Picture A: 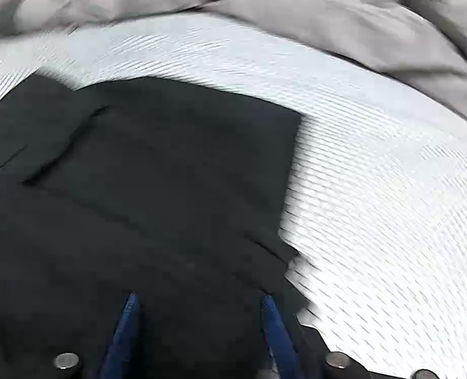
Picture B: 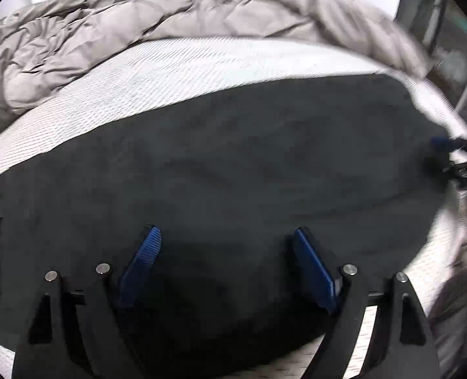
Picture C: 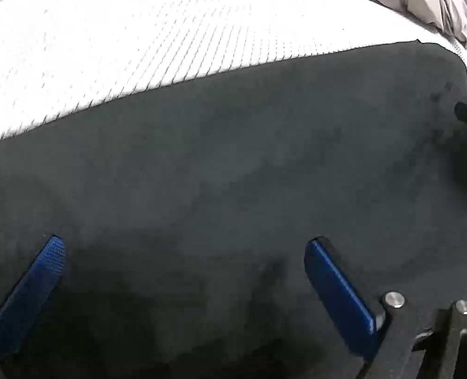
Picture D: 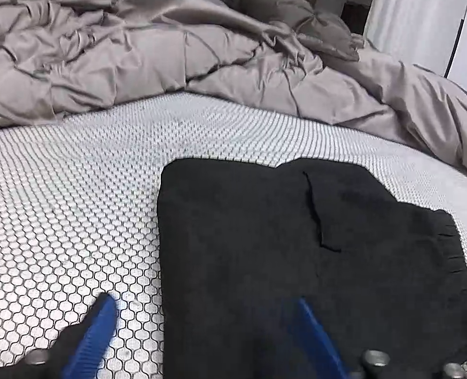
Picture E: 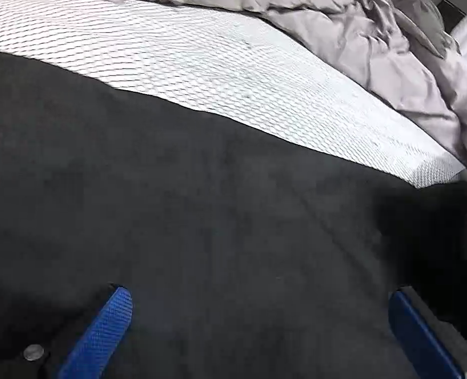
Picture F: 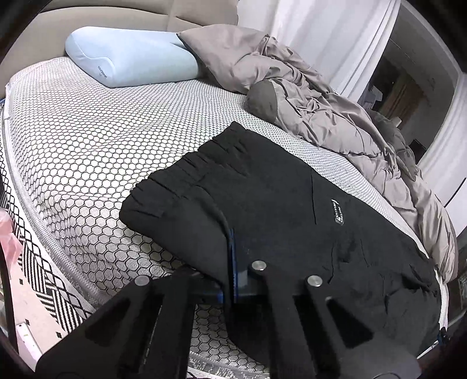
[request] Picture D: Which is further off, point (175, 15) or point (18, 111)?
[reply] Point (175, 15) is further away.
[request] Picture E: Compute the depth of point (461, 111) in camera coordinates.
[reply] Maybe 0.599 m.
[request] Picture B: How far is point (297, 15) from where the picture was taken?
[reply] Approximately 0.435 m.
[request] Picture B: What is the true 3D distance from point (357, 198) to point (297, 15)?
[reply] approx 0.652 m
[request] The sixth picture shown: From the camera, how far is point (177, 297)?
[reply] 0.061 m.
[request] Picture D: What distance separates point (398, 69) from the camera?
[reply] The depth is 0.705 m.
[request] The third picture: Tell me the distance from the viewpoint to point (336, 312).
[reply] The camera is 0.095 m from point (336, 312).
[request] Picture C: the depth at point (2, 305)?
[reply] Close to 0.058 m.
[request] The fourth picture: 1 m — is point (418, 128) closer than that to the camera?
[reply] Yes
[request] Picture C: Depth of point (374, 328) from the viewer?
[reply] Estimated at 0.070 m.
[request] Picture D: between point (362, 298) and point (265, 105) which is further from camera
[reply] Probably point (265, 105).
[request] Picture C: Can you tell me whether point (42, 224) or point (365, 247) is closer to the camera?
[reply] Point (42, 224) is closer.
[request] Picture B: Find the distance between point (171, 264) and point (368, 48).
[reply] Roughly 0.814 m.
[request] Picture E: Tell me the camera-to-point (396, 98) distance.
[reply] I'd say 0.587 m.
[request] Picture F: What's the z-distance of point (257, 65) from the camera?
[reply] It's 0.635 m away.
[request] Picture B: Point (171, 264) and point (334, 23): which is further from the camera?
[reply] My answer is point (334, 23).
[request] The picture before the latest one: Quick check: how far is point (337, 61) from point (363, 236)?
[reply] It comes to 0.459 m.
